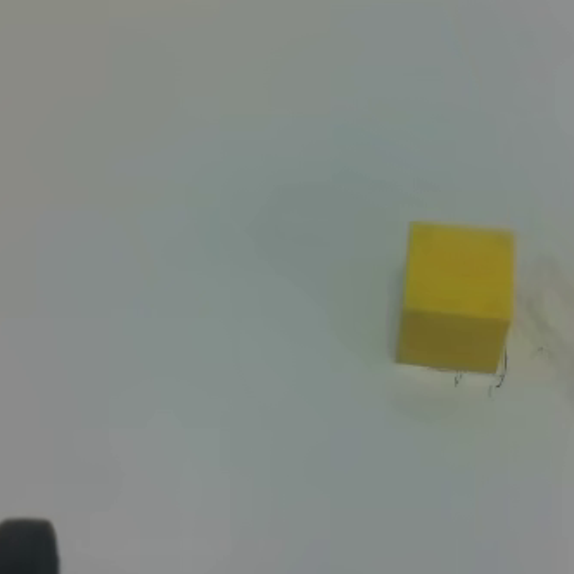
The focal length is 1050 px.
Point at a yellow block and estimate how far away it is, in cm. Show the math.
Location: (457, 296)
Edges: (449, 371), (466, 227)
Apparent size = √((466 - 449)² + (371 - 227)²) = 145 px
True size ≈ 5.6 cm
Depth = focal length · true size / apparent size = 1050 · 5.6 / 145 = 40.6 cm
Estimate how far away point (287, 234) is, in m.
0.446
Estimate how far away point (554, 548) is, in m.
0.368
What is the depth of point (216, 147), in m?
0.475
